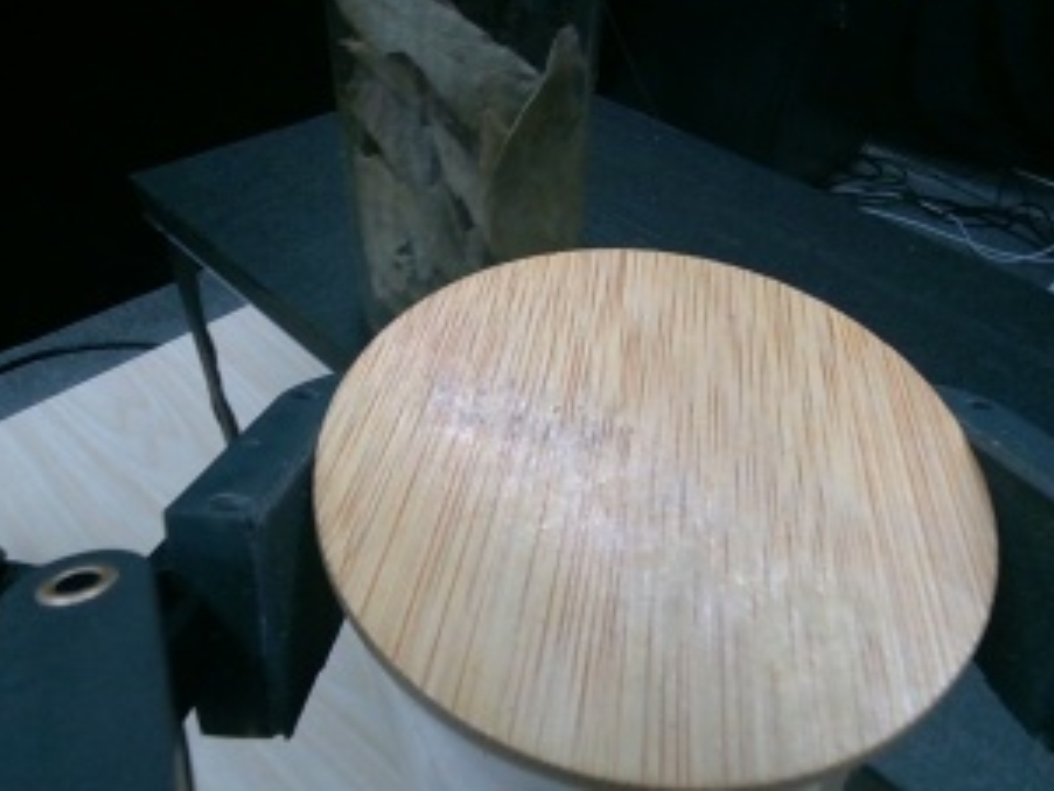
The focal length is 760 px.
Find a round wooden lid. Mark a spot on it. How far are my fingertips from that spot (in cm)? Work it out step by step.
Where the fingertips would meet: pixel (619, 414), depth ≈ 11.2 cm
Round wooden lid: pixel (653, 533), depth ≈ 7.0 cm
Ahead = object depth - fingertip depth = 7.0 - 11.2 = -4.2 cm
Right of the fingertips ≈ 0.0 cm
Down from the fingertips ≈ 0.8 cm
Total distance = √(ahead² + right² + down²) = √((-4.2)² + 0.0² + 0.8²) = 4.3 cm
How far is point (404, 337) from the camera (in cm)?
8.7
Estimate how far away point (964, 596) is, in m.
0.07
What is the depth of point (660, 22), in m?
1.64
